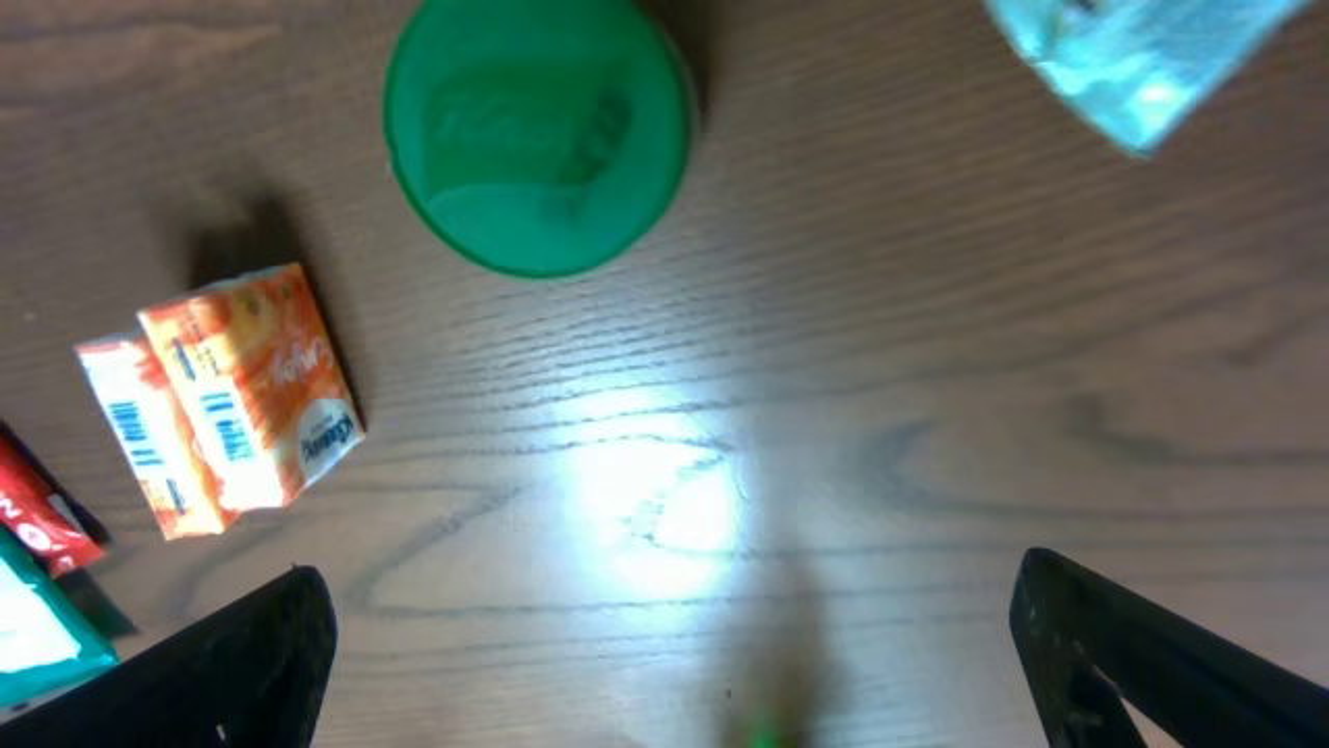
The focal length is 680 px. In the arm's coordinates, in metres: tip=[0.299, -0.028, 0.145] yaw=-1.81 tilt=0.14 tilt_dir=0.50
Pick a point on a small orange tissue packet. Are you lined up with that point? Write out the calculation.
Small orange tissue packet: at (237, 335)
Going straight down, the gripper lands at: (703, 331)
Offset right in the picture ≈ -0.146 m
Offset up in the picture ≈ 0.005 m
Picture right, in the arm's axes = (cos(yaw), sin(yaw)) = (cos(-1.81), sin(-1.81)) = (-0.237, -0.972)
Picture up, in the arm's axes = (-sin(yaw), cos(yaw)) = (0.972, -0.237)
Move = offset right × picture right + offset up × picture up = -0.146 × (-0.237, -0.972) + 0.005 × (0.972, -0.237) = (0.039, 0.141) m
Goal = tip + move = (0.299, -0.028) + (0.039, 0.141) = (0.338, 0.113) m
Length of the move = √(0.039² + 0.141²) = 0.146 m
Lined up (within 0.02 m)? 0.146 ≥ 0.02, so no
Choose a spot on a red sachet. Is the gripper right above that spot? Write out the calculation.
Red sachet: at (34, 510)
Going straight down, the gripper lands at: (703, 331)
Offset right in the picture ≈ -0.292 m
Offset up in the picture ≈ -0.089 m
Picture right, in the arm's axes = (cos(yaw), sin(yaw)) = (cos(-1.81), sin(-1.81)) = (-0.237, -0.972)
Picture up, in the arm's axes = (-sin(yaw), cos(yaw)) = (0.972, -0.237)
Move = offset right × picture right + offset up × picture up = -0.292 × (-0.237, -0.972) + (-0.089) × (0.972, -0.237) = (-0.017, 0.305) m
Goal = tip + move = (0.299, -0.028) + (-0.017, 0.305) = (0.282, 0.277) m
Length of the move = √((-0.017)² + 0.305²) = 0.305 m
Lined up (within 0.02 m)? 0.305 ≥ 0.02, so no
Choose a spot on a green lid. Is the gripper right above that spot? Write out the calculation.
Green lid: at (536, 104)
Going straight down, the gripper lands at: (703, 331)
Offset right in the picture ≈ -0.033 m
Offset up in the picture ≈ 0.071 m
Picture right, in the arm's axes = (cos(yaw), sin(yaw)) = (cos(-1.81), sin(-1.81)) = (-0.237, -0.972)
Picture up, in the arm's axes = (-sin(yaw), cos(yaw)) = (0.972, -0.237)
Move = offset right × picture right + offset up × picture up = -0.033 × (-0.237, -0.972) + 0.071 × (0.972, -0.237) = (0.077, 0.015) m
Goal = tip + move = (0.299, -0.028) + (0.077, 0.015) = (0.376, -0.013) m
Length of the move = √(0.077² + 0.015²) = 0.078 m
Lined up (within 0.02 m)? 0.078 ≥ 0.02, so no
